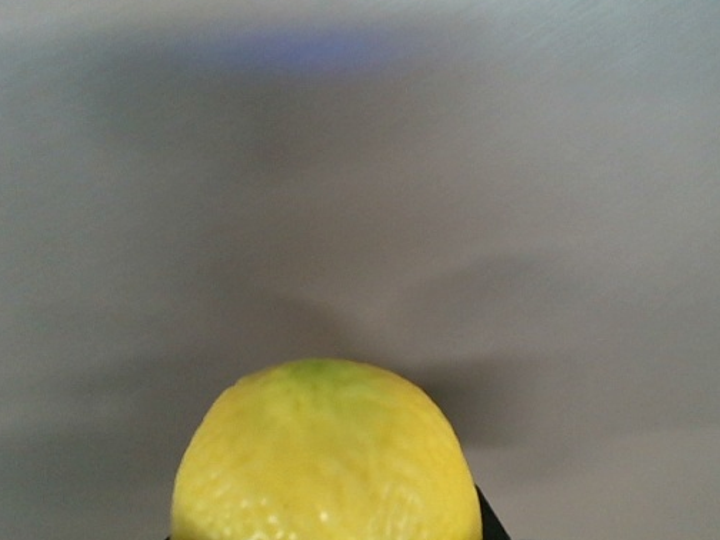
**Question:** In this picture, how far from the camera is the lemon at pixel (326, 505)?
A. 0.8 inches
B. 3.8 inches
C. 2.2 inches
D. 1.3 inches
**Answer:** B.

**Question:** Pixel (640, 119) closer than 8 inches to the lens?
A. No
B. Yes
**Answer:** B.

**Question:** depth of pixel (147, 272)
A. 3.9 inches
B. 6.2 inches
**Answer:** B.

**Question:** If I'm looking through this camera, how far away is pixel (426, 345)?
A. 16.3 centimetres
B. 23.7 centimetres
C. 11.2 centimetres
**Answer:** A.

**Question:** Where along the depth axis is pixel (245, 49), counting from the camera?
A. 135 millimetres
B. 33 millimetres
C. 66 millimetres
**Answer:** A.

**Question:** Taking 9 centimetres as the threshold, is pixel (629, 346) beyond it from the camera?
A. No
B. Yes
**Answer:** B.

